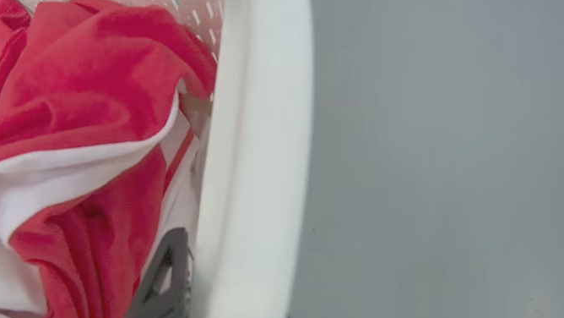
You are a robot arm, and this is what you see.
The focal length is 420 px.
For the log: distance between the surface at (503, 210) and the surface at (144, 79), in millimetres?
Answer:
201 millimeters
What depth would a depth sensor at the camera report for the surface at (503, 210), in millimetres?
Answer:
244 millimeters
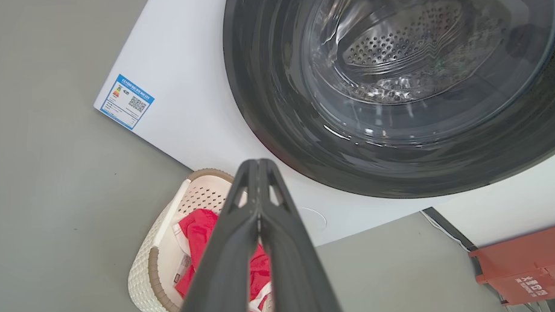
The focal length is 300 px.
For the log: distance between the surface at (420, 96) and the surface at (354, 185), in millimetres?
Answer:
188 millimeters
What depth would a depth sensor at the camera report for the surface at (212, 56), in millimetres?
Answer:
445 millimeters
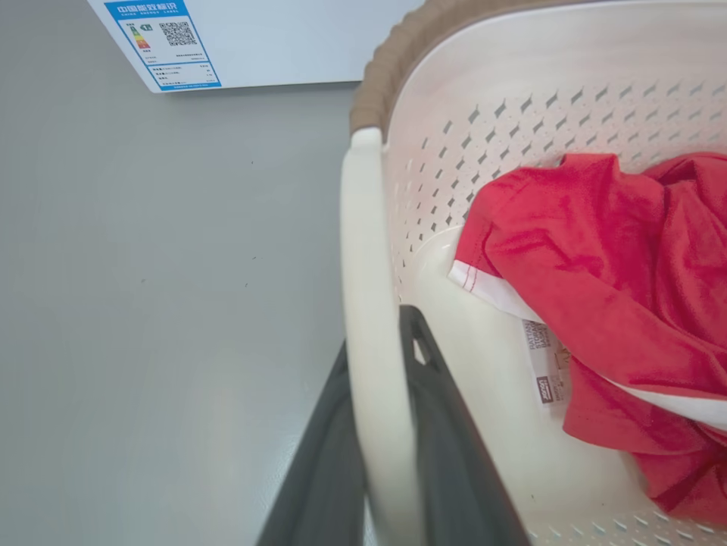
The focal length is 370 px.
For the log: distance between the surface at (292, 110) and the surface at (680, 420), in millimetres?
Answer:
317 millimeters
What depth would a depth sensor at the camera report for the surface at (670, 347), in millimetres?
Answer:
170 millimeters
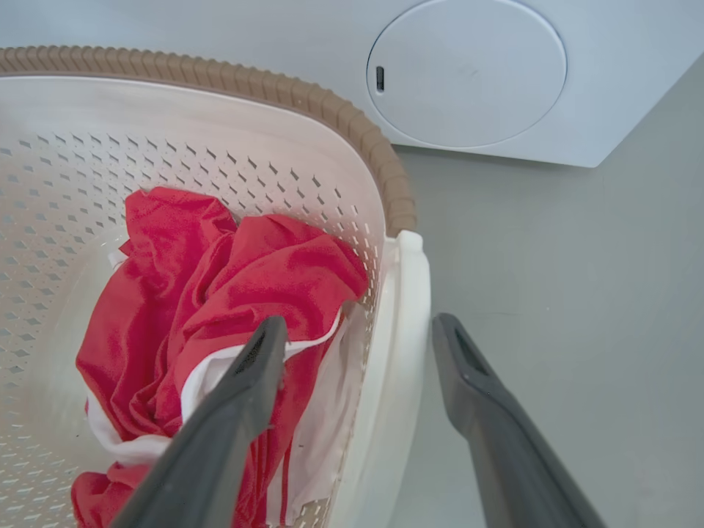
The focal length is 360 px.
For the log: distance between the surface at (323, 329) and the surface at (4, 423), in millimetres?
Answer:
223 millimeters
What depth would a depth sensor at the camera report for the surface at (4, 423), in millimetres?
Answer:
209 millimeters
